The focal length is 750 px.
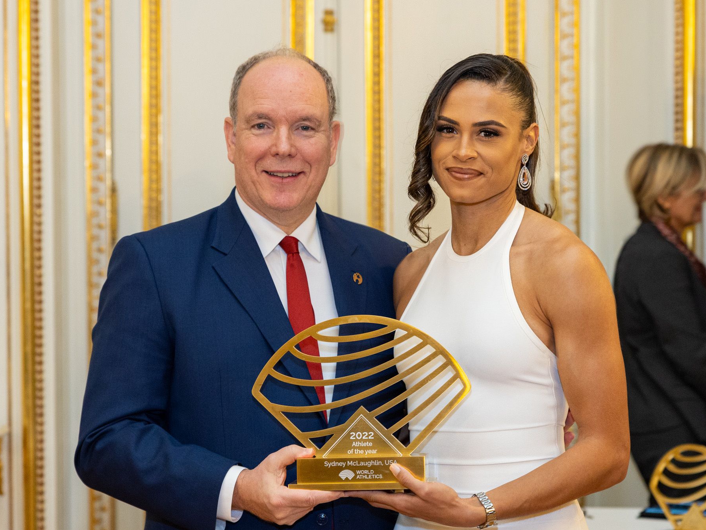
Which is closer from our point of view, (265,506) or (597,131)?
(265,506)

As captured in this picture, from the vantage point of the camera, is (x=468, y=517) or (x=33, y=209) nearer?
(x=468, y=517)

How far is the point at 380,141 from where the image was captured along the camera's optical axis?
10.5ft

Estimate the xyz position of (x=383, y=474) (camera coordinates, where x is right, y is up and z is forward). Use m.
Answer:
(0.06, -0.42, 1.50)

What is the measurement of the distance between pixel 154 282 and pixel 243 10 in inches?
65.0

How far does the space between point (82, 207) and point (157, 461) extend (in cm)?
163

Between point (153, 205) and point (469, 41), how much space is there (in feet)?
4.83

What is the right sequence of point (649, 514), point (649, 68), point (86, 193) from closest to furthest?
1. point (649, 514)
2. point (86, 193)
3. point (649, 68)

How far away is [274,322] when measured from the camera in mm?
1762

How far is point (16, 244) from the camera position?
9.21 feet

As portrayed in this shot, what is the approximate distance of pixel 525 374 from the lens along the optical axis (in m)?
1.64

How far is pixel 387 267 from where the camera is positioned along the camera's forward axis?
2.07 meters

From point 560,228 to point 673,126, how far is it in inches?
88.3

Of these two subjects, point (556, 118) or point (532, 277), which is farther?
point (556, 118)

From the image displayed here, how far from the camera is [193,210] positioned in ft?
10.1

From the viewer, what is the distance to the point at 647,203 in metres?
3.30

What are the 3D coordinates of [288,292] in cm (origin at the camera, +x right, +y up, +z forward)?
(-16, -7, 184)

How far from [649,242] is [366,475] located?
80.7 inches

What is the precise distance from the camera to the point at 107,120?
9.83 ft

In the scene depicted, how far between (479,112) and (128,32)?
1889 mm

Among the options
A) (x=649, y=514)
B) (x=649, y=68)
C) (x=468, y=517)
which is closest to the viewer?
(x=468, y=517)

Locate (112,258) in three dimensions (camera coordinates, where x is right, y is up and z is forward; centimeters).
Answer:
(-60, 2, 188)

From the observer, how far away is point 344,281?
191 centimetres
